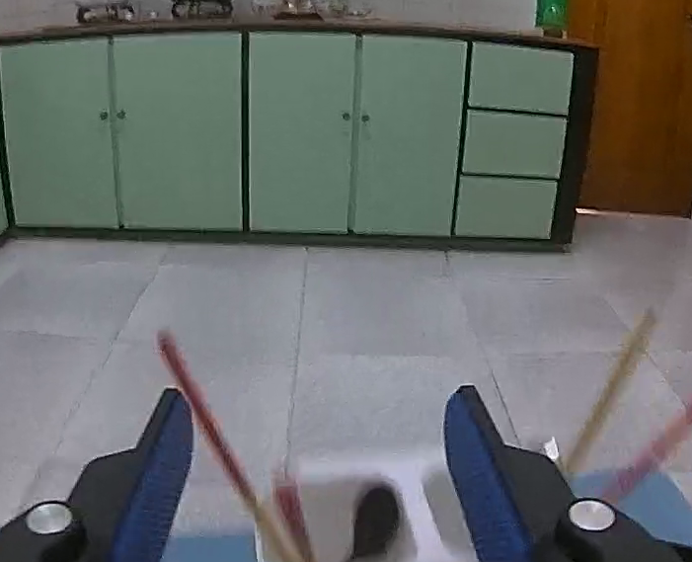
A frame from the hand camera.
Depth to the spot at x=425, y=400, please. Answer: 1369 mm
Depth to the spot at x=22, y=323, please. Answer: 1540 mm
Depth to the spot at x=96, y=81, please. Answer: 1843 mm
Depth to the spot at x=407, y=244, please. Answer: 2147 mm
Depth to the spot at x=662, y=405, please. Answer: 1345 mm
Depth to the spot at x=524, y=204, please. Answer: 2071 mm
